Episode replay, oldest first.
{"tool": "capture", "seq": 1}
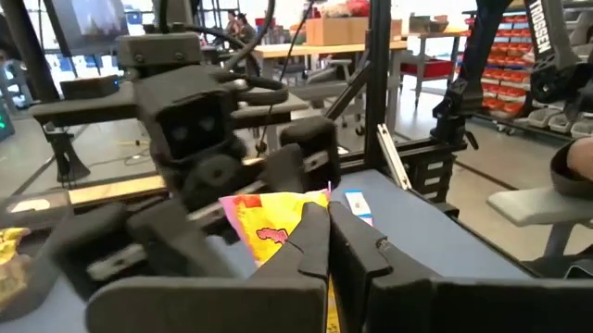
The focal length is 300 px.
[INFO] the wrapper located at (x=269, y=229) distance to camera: 112mm.
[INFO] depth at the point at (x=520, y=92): 3311mm.
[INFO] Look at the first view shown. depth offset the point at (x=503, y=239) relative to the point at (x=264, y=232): 1497mm.
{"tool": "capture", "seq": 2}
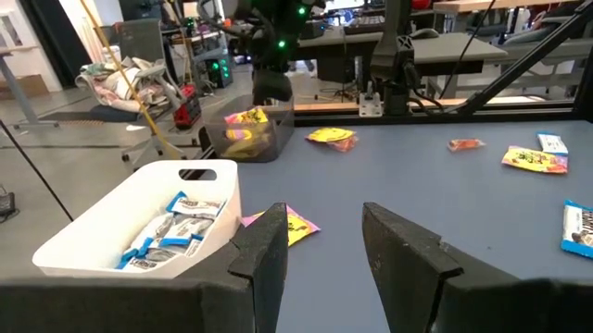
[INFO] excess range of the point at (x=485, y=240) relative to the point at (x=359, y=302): 53mm.
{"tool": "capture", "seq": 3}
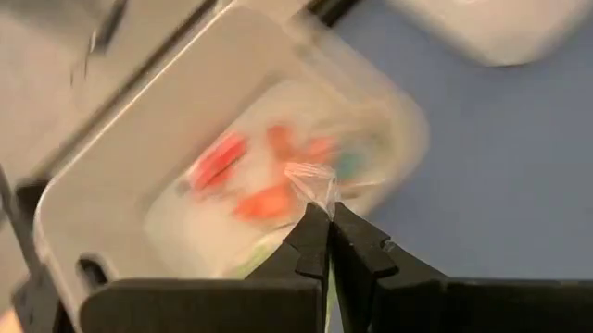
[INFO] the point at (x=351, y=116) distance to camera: 223mm.
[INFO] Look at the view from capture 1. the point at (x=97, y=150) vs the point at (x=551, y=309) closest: The point at (x=551, y=309).
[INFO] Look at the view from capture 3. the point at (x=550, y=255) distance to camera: 174mm.
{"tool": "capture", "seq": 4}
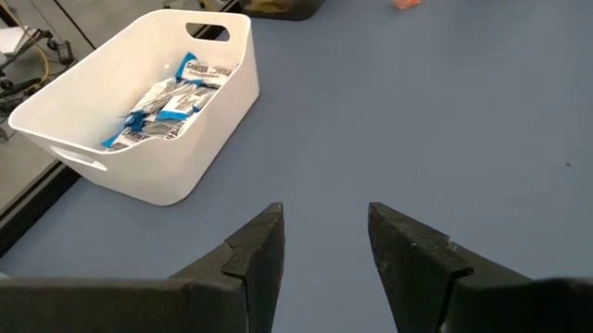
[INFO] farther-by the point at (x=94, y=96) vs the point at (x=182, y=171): 43mm.
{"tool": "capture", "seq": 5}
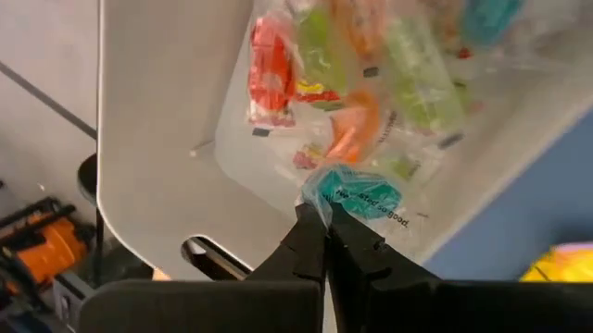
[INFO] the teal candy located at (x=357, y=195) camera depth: 113mm.
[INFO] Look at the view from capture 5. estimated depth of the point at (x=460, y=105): 133mm.
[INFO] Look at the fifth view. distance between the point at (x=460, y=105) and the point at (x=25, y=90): 2389mm.
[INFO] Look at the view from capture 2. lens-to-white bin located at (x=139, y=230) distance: 385mm.
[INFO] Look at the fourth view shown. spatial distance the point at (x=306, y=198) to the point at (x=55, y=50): 2862mm.
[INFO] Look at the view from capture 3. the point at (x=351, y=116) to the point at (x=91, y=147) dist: 173mm.
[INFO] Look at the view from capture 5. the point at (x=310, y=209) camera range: 97mm.
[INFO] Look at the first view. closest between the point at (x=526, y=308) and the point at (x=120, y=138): The point at (x=526, y=308).
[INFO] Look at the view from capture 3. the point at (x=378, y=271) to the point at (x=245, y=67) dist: 186mm.
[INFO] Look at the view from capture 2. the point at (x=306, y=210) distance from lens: 422mm.
